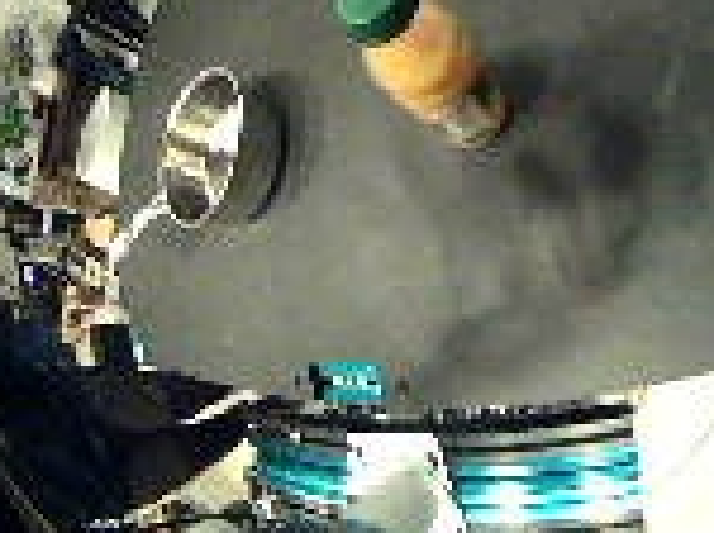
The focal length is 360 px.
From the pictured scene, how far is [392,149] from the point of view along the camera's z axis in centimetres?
38.9

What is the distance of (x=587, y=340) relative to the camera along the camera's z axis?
28.4cm

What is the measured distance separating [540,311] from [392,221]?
0.172 metres

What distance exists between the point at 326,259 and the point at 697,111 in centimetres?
41.9

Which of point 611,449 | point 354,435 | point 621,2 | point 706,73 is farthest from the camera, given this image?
point 354,435

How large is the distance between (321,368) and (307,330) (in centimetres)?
4.4

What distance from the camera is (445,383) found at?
1.205 feet

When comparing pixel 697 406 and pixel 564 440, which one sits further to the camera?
pixel 697 406

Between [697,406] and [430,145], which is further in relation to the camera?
[697,406]

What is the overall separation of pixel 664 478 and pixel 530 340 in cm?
68.3

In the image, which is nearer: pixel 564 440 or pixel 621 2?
pixel 621 2

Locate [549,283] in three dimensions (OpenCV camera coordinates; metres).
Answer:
(0.163, 0.021, 0.300)

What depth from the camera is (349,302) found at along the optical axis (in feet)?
1.393

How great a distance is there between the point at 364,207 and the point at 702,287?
1.129ft

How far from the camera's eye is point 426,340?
1.230 ft

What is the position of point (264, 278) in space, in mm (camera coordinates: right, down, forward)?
(-116, 18, 501)

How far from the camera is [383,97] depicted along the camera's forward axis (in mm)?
398

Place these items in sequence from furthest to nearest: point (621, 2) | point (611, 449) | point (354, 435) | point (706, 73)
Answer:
1. point (354, 435)
2. point (611, 449)
3. point (621, 2)
4. point (706, 73)

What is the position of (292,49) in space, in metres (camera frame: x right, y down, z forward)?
(-0.114, -0.280, 0.488)

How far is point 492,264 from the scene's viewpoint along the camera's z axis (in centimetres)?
33.0

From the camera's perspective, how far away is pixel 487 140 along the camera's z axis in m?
0.314

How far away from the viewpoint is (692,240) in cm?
22.1

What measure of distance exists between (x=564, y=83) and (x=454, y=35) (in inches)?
6.42
